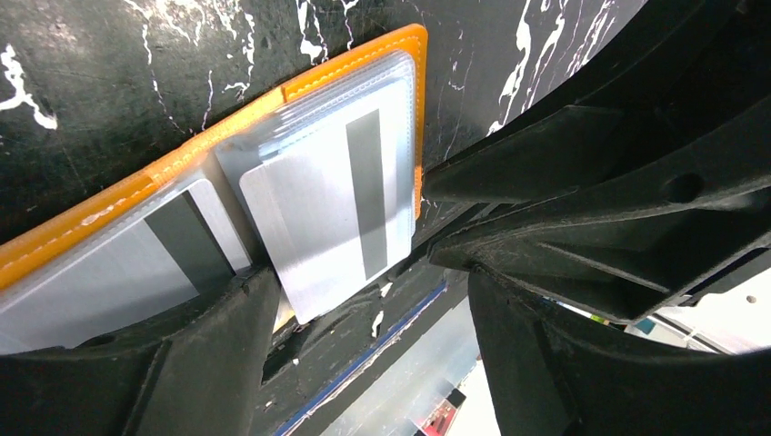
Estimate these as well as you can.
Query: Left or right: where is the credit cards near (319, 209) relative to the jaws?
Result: left
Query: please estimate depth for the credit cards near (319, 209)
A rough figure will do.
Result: about 131 mm
